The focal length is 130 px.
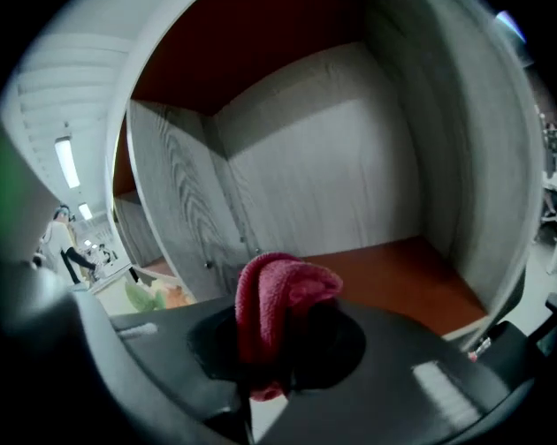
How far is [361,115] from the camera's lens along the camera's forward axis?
114 mm

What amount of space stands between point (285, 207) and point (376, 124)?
160 mm

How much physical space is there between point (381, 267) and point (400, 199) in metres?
0.088

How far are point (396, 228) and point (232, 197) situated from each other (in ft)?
0.780

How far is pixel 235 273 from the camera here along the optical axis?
6.86 inches

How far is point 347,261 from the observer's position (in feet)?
0.510

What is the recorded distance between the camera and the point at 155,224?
9.8 cm

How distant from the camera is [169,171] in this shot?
114 mm

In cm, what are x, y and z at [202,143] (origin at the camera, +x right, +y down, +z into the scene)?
(-10.7, -11.0, 15.6)

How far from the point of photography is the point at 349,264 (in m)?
0.149

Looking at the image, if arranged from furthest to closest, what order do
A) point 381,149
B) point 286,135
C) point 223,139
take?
1. point 223,139
2. point 286,135
3. point 381,149

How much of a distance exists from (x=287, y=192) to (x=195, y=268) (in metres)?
0.148

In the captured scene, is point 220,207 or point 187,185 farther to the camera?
point 220,207

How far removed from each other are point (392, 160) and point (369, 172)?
1.28 inches

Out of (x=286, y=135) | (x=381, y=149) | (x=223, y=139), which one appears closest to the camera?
(x=381, y=149)

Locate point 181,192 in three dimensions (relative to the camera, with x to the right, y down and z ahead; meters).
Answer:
(-0.106, -0.033, 0.126)

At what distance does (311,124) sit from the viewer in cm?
14.0

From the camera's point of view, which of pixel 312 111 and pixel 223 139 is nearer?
pixel 312 111

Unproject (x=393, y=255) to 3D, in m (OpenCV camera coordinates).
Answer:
(0.134, 0.039, 0.125)

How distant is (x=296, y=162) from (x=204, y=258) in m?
0.163

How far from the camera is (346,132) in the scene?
0.129m

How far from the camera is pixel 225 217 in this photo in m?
0.180
